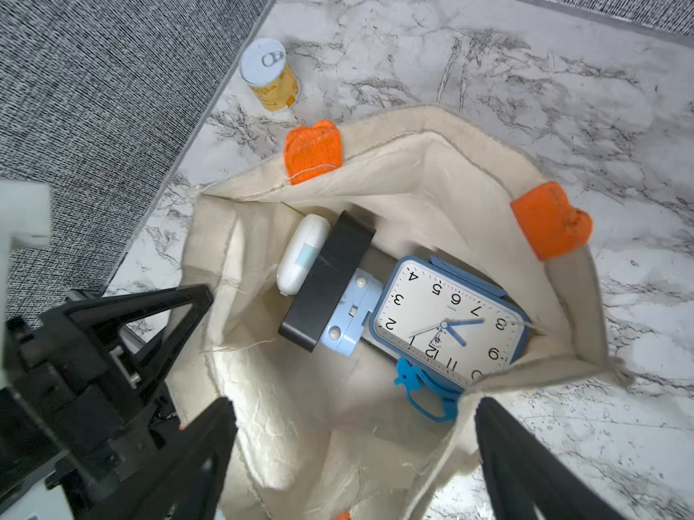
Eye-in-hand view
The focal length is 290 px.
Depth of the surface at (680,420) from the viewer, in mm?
Maybe 308 mm.

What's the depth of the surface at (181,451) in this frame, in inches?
Roughly 2.9 in from the viewpoint.

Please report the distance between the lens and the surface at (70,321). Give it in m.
Around 0.163 m.

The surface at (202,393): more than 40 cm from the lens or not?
No.

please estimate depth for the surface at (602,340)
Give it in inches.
Looks like 5.7 in.

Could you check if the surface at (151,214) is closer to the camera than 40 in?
Yes.

